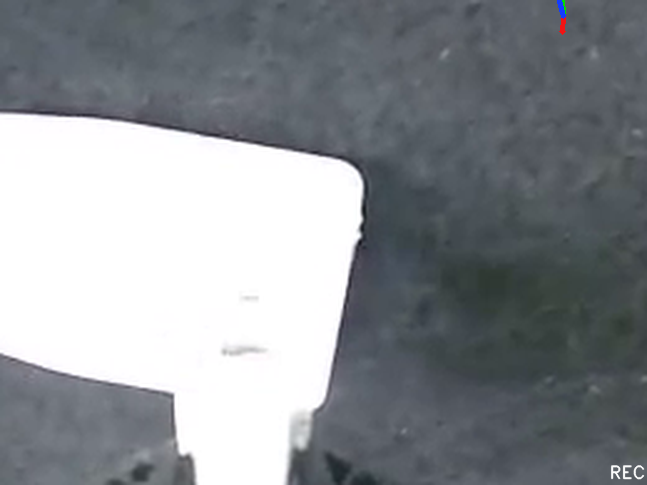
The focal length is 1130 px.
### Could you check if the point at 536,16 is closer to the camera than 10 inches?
yes

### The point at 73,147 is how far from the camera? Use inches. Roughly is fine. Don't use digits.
six inches

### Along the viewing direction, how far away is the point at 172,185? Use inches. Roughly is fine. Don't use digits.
five inches

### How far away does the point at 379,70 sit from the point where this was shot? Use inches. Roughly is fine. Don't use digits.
five inches

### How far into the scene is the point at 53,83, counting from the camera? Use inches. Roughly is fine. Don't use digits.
six inches

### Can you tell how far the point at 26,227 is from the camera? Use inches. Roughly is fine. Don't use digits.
five inches

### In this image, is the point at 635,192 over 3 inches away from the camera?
yes

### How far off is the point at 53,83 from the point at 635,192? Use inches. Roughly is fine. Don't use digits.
three inches

